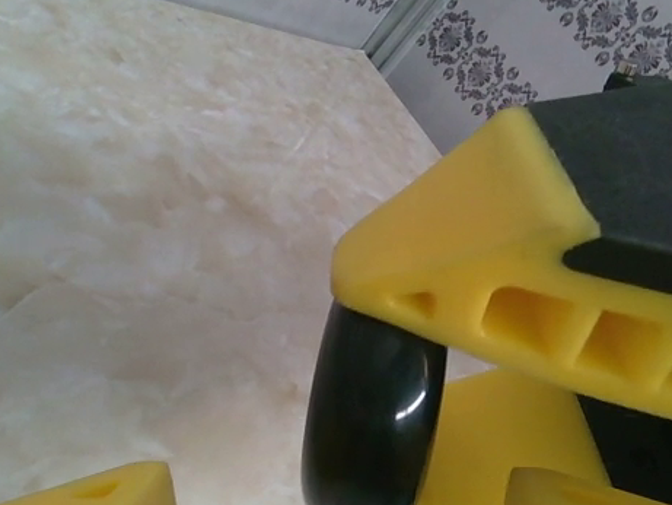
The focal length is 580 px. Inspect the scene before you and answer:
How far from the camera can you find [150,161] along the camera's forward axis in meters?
0.352

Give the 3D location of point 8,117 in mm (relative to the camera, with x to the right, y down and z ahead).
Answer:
(-173, -71, 304)

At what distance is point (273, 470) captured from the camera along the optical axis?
0.878ft

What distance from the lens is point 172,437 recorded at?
0.247 metres

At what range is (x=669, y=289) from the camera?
64 millimetres

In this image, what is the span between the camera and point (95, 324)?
0.259 meters

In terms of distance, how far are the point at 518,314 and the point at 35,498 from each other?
71 millimetres

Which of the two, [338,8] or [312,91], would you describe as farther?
[338,8]

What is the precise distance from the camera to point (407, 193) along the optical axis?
9.2 centimetres

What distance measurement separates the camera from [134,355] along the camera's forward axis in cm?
26.2

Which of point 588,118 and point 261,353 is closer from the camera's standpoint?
point 588,118

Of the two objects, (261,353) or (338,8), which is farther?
(338,8)

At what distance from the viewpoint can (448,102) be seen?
0.723 meters

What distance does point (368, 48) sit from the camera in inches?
29.65

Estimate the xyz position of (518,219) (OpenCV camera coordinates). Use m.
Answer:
(0.023, -0.004, 0.072)

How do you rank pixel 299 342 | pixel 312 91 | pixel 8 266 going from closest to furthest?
pixel 8 266 < pixel 299 342 < pixel 312 91

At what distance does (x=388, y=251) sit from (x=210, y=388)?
21.3 cm

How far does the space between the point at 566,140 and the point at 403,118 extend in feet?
1.926

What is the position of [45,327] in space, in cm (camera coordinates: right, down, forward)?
(-12.5, 3.2, 24.4)

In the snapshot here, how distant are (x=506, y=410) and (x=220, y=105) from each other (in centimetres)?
36.4

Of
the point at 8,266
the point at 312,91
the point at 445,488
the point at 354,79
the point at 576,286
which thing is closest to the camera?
the point at 576,286

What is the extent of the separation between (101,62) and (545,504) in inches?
15.36
